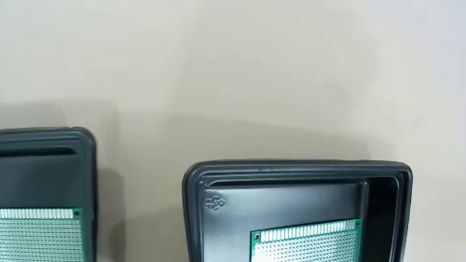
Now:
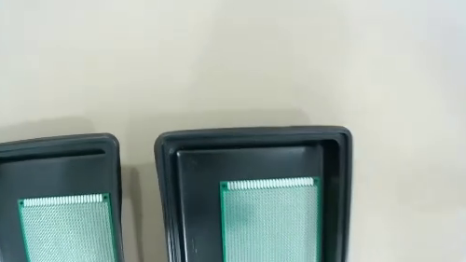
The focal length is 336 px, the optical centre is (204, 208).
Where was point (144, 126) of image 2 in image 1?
[133, 120]
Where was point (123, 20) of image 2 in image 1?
out of view
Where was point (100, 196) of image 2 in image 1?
[70, 211]
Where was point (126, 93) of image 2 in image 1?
[111, 76]
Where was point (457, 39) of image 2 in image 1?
out of view
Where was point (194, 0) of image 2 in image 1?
out of view
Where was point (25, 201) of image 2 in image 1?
out of view
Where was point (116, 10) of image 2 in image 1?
out of view
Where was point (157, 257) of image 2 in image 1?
out of view
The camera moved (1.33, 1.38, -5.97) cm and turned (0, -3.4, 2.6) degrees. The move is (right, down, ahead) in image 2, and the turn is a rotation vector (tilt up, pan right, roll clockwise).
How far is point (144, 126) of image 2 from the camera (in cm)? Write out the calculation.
Match in image 1: (133, 120)
Lens distortion: small
Corrected for the turn = (133, 120) rotated by (0, 3.4, -2.6) degrees = (150, 124)
Parallax in x = 150 - 144 = 6 px, too small to triangulate
Depth: about 24.4 cm
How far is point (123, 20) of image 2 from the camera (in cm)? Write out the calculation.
Match in image 1: out of view, so can't triangulate
Depth: about 22.5 cm
